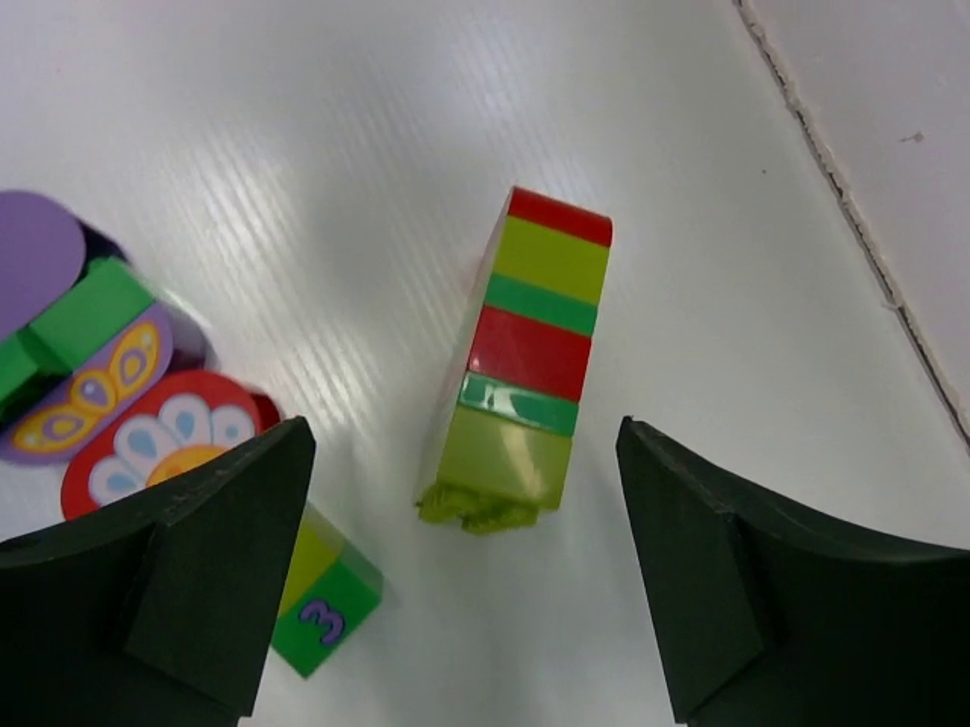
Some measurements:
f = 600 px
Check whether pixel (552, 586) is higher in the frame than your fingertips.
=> no
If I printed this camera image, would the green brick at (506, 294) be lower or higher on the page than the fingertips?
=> higher
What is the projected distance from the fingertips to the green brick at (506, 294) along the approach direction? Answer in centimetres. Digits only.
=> 3.6
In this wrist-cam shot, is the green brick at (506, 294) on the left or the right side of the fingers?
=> right
